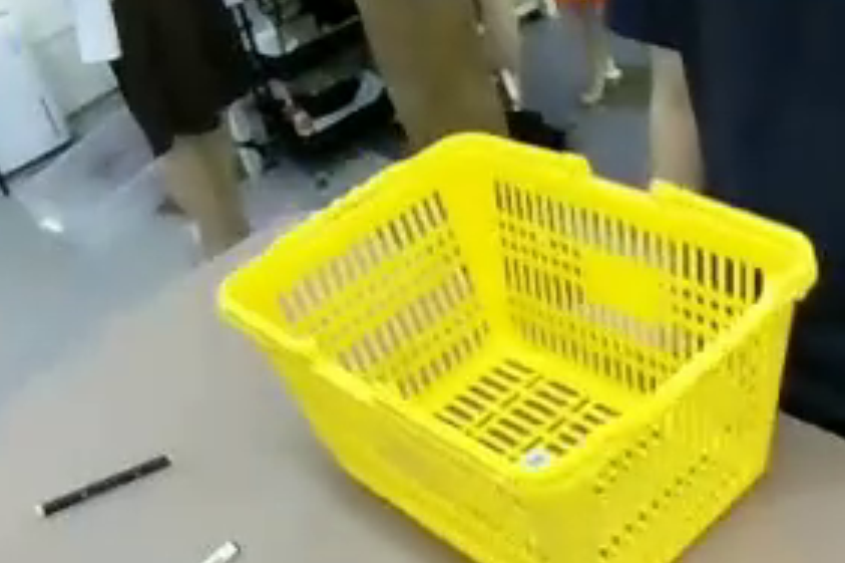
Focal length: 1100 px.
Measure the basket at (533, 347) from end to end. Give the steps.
True size: about 36.4 cm
Edges: (347, 200), (755, 477)
Apparent size = sqrt((755 - 347)^2 + (477 - 200)^2) = 493 px
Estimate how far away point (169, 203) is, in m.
3.326
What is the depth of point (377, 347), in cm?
85.7
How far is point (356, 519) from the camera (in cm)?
83.6
